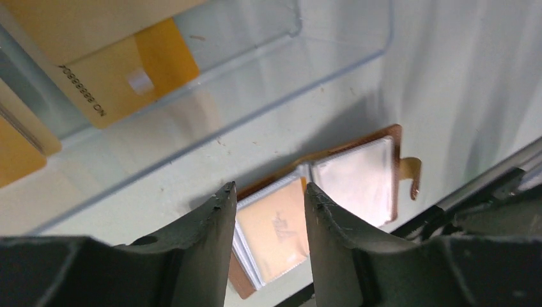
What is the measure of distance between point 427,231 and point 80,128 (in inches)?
14.30

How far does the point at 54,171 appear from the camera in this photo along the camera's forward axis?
12.6 centimetres

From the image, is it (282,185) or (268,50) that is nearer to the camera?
(268,50)

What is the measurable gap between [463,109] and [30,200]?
1.106 feet

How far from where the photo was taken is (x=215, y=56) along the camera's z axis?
0.137 metres

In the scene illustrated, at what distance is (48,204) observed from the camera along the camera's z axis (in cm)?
13.0

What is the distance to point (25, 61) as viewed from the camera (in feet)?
0.345

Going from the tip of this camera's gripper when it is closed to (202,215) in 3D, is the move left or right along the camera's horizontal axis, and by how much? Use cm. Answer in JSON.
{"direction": "left", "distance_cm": 2.3}

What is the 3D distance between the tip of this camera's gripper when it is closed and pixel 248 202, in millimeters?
43

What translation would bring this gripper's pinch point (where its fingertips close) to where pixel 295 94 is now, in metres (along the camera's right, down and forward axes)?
(0.016, -0.056, 0.020)

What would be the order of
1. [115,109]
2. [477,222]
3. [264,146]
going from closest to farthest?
[115,109] < [264,146] < [477,222]

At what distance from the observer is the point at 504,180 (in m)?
0.377

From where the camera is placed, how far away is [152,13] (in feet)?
0.372

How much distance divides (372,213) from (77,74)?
0.776 ft

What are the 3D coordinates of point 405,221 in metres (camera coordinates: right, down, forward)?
(0.151, 0.077, 0.312)

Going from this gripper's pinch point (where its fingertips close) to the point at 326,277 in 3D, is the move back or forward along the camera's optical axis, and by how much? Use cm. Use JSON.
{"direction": "back", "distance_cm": 5.5}

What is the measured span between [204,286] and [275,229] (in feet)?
0.422

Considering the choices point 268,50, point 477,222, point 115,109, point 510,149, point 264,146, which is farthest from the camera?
point 510,149

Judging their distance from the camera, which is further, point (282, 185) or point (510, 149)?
point (510, 149)

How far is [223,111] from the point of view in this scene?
0.501ft

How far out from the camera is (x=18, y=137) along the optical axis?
0.322 feet

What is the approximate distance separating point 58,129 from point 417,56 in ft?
0.752

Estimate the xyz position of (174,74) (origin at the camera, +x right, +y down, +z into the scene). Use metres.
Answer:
(-0.046, -0.037, 0.126)

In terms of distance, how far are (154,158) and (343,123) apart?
5.06 inches

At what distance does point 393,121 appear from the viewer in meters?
0.225

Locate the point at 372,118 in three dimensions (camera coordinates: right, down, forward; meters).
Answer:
(0.077, -0.027, 0.212)

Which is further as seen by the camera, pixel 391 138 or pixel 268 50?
pixel 391 138
